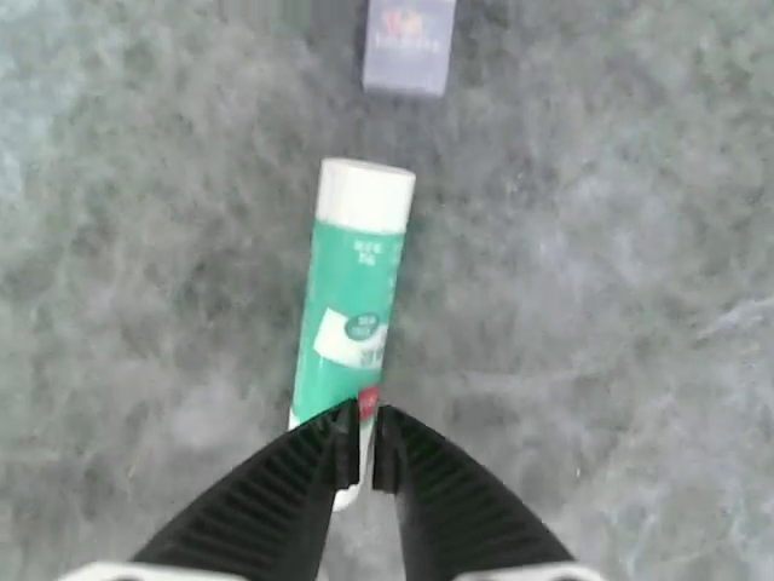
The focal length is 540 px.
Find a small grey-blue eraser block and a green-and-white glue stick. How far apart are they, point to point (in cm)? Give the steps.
Small grey-blue eraser block: pixel (409, 33), depth ≈ 10.7 cm
Green-and-white glue stick: pixel (364, 199), depth ≈ 10.7 cm
Gap in the image plane ≈ 3.4 cm
Depth gap = 10.7 − 10.7 = 0.0 cm
Straight-line distance = √(gap in the image plane² + depth gap²) = √(3.4² + 0.0²) = 3.4 cm
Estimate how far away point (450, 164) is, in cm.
12.2
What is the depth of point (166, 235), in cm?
12.8
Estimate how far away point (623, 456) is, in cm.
14.4
